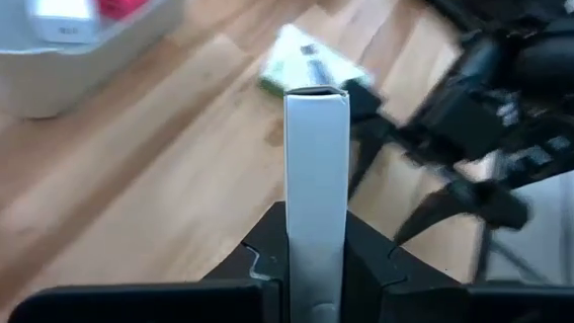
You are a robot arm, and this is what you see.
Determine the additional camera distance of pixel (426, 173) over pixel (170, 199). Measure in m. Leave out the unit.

0.136

